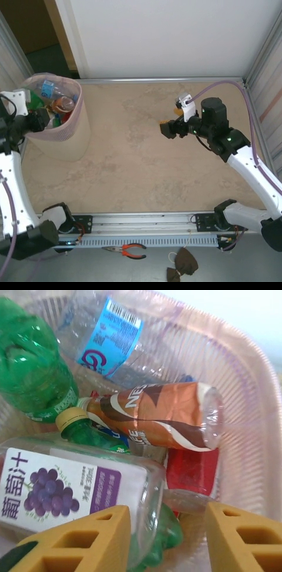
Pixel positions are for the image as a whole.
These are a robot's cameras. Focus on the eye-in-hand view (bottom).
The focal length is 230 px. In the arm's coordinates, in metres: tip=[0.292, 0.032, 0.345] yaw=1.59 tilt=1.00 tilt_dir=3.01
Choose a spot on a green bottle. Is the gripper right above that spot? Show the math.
Green bottle: at (22, 360)
Going straight down, the gripper lands at: (144, 529)
Error right in the image ≈ -0.090 m
Error up in the image ≈ 0.096 m
Image right, in the arm's axes = (cos(yaw), sin(yaw)) = (cos(1.59), sin(1.59)) = (-0.019, 1.000)
Image up, in the arm's axes = (-sin(yaw), cos(yaw)) = (-1.000, -0.019)
Move = error right × image right + error up × image up = -0.090 × (-0.019, 1.000) + 0.096 × (-1.000, -0.019) = (-0.094, -0.092) m
New position = tip + move = (0.292, 0.032) + (-0.094, -0.092) = (0.198, -0.060) m
Distance to move = √((-0.094)² + (-0.092)²) = 0.132 m
Lined up (within 0.02 m)? 0.132 ≥ 0.02, so no
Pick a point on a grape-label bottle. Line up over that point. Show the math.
Grape-label bottle: at (61, 487)
Going straight down, the gripper lands at: (144, 529)
Error right in the image ≈ -0.057 m
Error up in the image ≈ 0.025 m
Image right, in the arm's axes = (cos(yaw), sin(yaw)) = (cos(1.59), sin(1.59)) = (-0.019, 1.000)
Image up, in the arm's axes = (-sin(yaw), cos(yaw)) = (-1.000, -0.019)
Move = error right × image right + error up × image up = -0.057 × (-0.019, 1.000) + 0.025 × (-1.000, -0.019) = (-0.024, -0.057) m
New position = tip + move = (0.292, 0.032) + (-0.024, -0.057) = (0.268, -0.025) m
Distance to move = √((-0.024)² + (-0.057)²) = 0.062 m
Already lined up (within 0.02 m)? 0.062 ≥ 0.02, so no
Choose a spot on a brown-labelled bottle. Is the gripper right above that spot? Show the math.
Brown-labelled bottle: at (166, 422)
Going straight down, the gripper lands at: (144, 529)
Error right in the image ≈ 0.015 m
Error up in the image ≈ 0.082 m
Image right, in the arm's axes = (cos(yaw), sin(yaw)) = (cos(1.59), sin(1.59)) = (-0.019, 1.000)
Image up, in the arm's axes = (-sin(yaw), cos(yaw)) = (-1.000, -0.019)
Move = error right × image right + error up × image up = 0.015 × (-0.019, 1.000) + 0.082 × (-1.000, -0.019) = (-0.082, 0.013) m
New position = tip + move = (0.292, 0.032) + (-0.082, 0.013) = (0.210, 0.045) m
Distance to move = √((-0.082)² + 0.013²) = 0.083 m
Lined up (within 0.02 m)? 0.083 ≥ 0.02, so no
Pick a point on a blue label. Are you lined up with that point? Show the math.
Blue label: at (104, 339)
Going straight down, the gripper lands at: (144, 529)
Error right in the image ≈ -0.045 m
Error up in the image ≈ 0.155 m
Image right, in the arm's axes = (cos(yaw), sin(yaw)) = (cos(1.59), sin(1.59)) = (-0.019, 1.000)
Image up, in the arm's axes = (-sin(yaw), cos(yaw)) = (-1.000, -0.019)
Move = error right × image right + error up × image up = -0.045 × (-0.019, 1.000) + 0.155 × (-1.000, -0.019) = (-0.154, -0.048) m
New position = tip + move = (0.292, 0.032) + (-0.154, -0.048) = (0.138, -0.016) m
Distance to move = √((-0.154)² + (-0.048)²) = 0.161 m
Lined up (within 0.02 m)? 0.161 ≥ 0.02, so no
